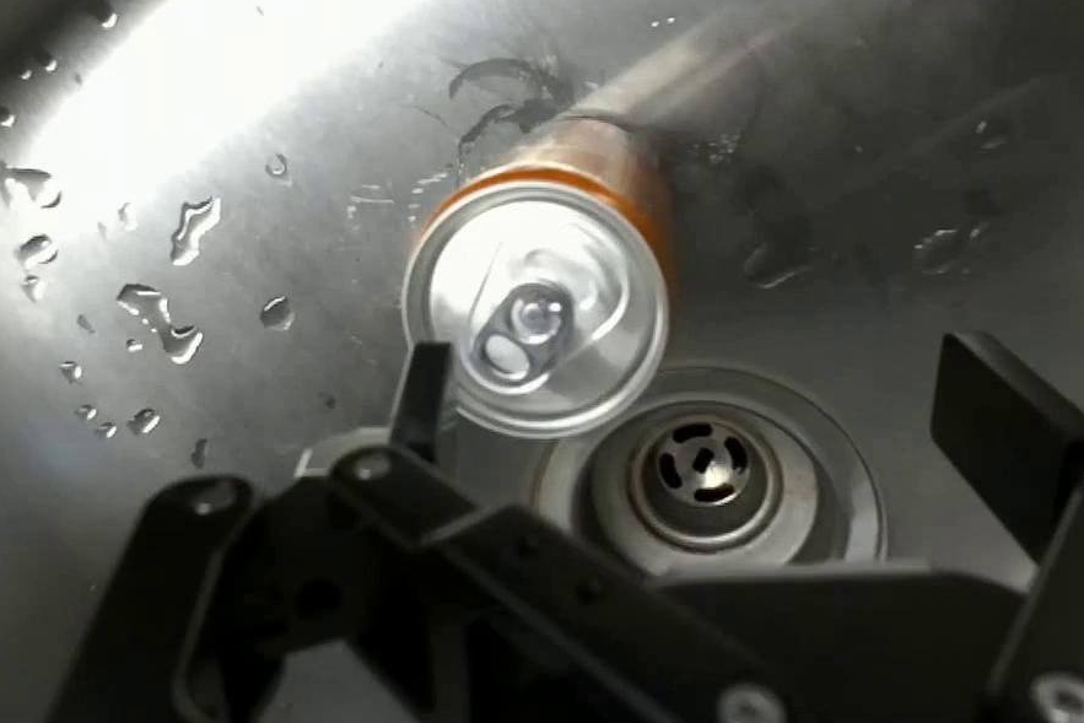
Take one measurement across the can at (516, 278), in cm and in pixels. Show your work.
Real size ≈ 5.3 cm
Edge pixels: (405, 278), (667, 278)
Size in the image = 667 - 405 = 262 px
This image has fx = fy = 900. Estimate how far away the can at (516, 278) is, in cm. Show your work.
Distance = focal length · real size / size in the image = 900 · 5.3 / 262 = 18.2 cm
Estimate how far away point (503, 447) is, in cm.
30.6
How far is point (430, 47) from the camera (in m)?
0.27
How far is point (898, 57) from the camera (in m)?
0.25
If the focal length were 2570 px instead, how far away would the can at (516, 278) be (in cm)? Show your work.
Distance = focal length · real size / size in the image = 2570 · 5.3 / 262 = 52.0 cm
